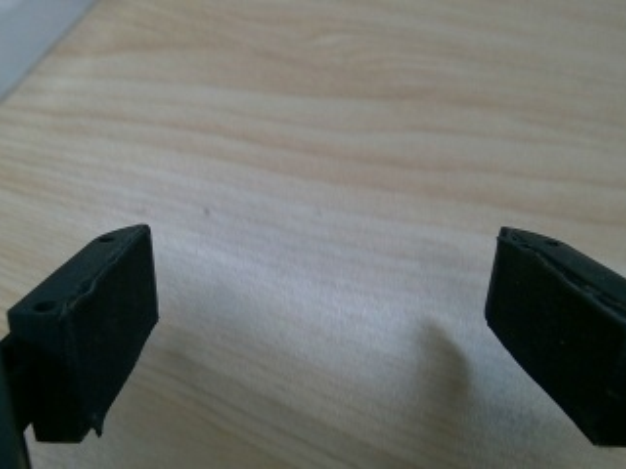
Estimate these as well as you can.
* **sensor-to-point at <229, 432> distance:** 96 mm
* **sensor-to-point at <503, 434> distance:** 102 mm
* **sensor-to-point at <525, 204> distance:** 137 mm
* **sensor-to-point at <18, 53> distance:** 155 mm
